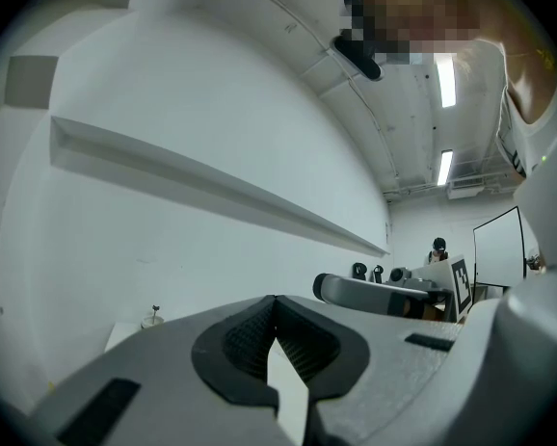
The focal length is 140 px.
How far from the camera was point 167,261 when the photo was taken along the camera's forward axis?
56.1 centimetres

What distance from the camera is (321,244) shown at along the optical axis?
55.76 inches

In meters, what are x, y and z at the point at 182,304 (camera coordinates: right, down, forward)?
(-0.463, 0.398, 0.570)

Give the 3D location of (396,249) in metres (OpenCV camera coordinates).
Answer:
(3.692, 0.804, 3.817)

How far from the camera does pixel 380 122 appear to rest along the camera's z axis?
2004 mm

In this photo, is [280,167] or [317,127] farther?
[317,127]

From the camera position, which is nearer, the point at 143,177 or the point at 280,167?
the point at 143,177

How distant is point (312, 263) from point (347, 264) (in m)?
0.811

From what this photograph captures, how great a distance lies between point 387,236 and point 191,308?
4.586 meters

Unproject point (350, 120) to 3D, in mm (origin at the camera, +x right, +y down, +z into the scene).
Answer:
(1169, -1656, 1950)

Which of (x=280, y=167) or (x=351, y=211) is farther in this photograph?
(x=351, y=211)

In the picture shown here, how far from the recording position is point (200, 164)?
1.942 ft

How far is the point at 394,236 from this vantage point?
394.6cm

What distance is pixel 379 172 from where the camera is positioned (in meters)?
3.032

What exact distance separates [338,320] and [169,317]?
80.9 cm

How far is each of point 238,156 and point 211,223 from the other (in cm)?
38.2

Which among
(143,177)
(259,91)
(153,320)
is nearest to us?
(153,320)

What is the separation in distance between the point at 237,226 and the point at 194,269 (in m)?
0.335

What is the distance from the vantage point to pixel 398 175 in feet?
8.992

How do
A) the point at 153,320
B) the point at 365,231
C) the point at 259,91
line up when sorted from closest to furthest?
the point at 153,320 → the point at 259,91 → the point at 365,231

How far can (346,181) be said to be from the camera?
1.711 metres

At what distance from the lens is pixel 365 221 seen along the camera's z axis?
81.77 inches

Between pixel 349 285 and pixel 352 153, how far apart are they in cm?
260.7
